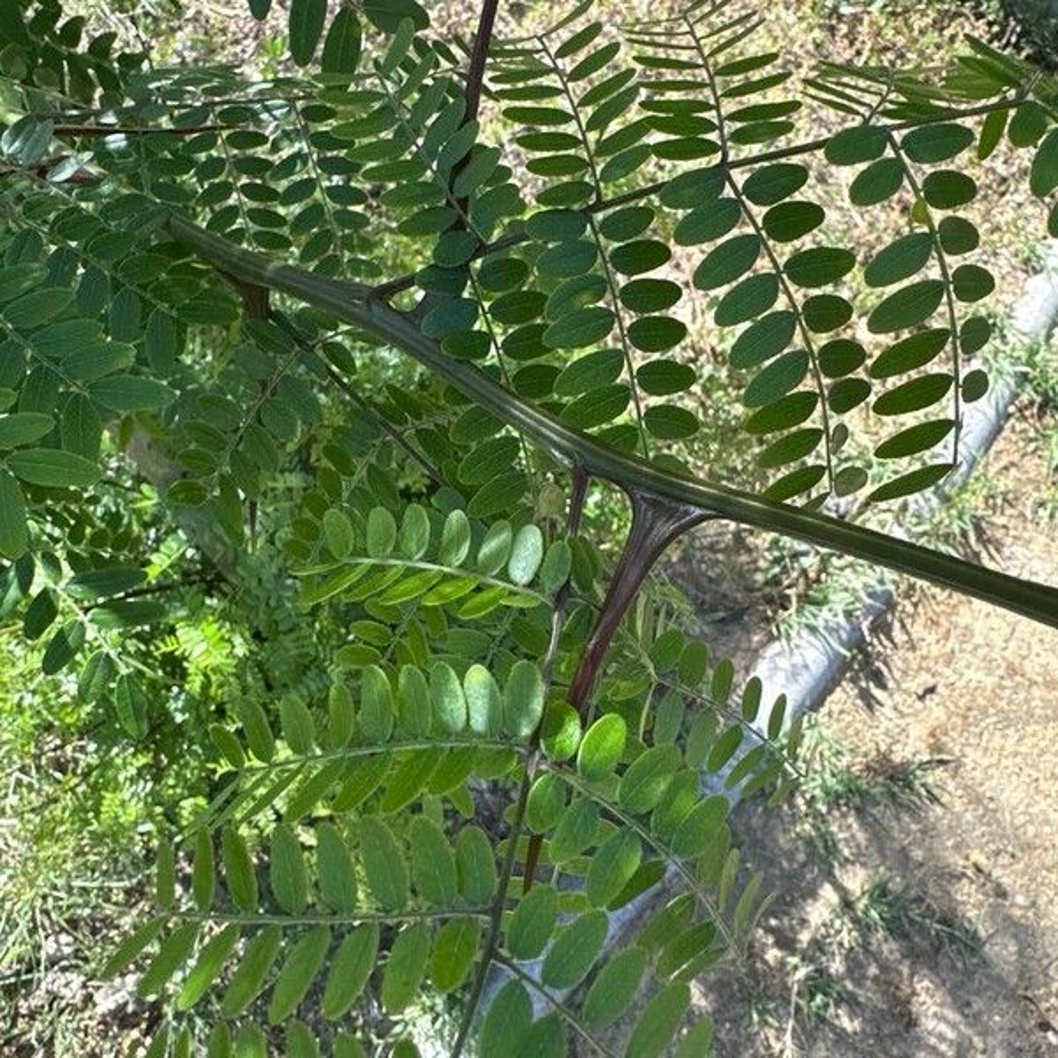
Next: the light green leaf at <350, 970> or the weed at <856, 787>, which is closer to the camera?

light green leaf

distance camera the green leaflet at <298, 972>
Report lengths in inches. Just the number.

17.9

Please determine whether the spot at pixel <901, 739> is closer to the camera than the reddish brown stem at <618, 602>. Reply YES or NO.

NO

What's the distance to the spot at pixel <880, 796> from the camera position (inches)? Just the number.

52.5

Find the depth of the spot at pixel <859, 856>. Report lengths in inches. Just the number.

52.0

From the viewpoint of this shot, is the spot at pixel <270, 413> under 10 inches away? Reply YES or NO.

NO

